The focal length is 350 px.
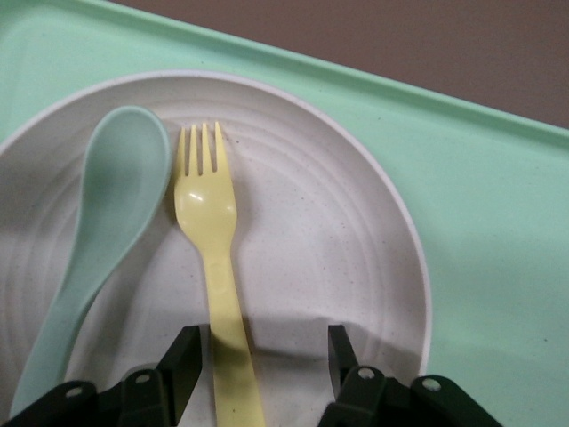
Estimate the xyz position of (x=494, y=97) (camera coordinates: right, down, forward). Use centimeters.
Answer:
(10.1, -5.7, 16.6)

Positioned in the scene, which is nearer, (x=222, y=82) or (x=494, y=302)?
(x=222, y=82)

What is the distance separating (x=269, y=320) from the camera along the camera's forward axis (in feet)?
0.514

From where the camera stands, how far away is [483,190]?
0.164 metres

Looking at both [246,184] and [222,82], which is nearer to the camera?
[222,82]

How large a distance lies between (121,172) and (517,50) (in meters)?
0.193

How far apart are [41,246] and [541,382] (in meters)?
0.241

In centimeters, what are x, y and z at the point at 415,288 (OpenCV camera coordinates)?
(5.3, 3.1, 14.2)

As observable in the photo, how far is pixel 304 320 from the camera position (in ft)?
0.519

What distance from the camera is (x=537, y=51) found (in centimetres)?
16.6

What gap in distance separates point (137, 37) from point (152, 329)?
5.31 inches

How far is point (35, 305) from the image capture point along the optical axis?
0.150 meters

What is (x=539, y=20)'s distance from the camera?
0.166 metres

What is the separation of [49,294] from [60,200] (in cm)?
4.2

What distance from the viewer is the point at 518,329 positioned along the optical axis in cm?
16.5

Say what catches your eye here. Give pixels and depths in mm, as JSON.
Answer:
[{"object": "teal-green spoon", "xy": [107, 221], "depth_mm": 140}, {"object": "fork", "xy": [208, 221], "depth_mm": 144}, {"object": "plate", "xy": [310, 240], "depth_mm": 157}]

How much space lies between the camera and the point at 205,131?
0.149 metres
